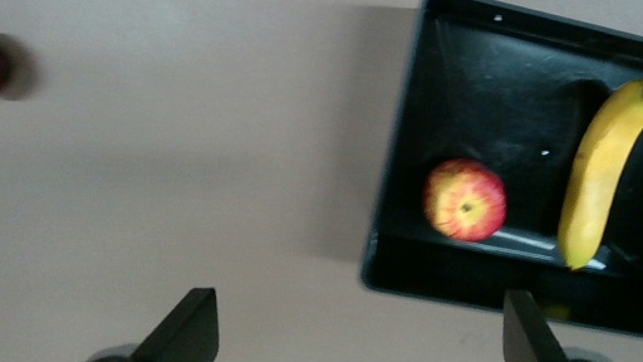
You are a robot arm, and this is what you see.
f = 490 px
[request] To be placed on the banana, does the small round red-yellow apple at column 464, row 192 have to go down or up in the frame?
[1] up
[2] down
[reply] [1] up
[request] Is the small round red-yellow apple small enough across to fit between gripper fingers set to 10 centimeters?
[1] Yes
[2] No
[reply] [1] Yes
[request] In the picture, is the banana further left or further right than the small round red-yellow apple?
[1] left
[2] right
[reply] [2] right
